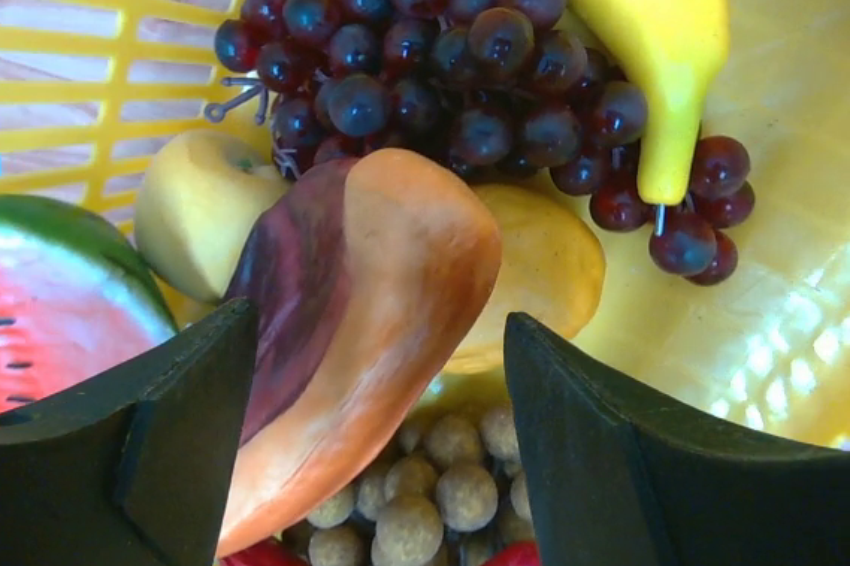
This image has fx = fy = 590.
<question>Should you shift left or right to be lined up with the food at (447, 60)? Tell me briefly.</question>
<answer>To reach the food at (447, 60), the hand has to go right.</answer>
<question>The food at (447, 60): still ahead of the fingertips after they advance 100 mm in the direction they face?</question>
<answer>no</answer>
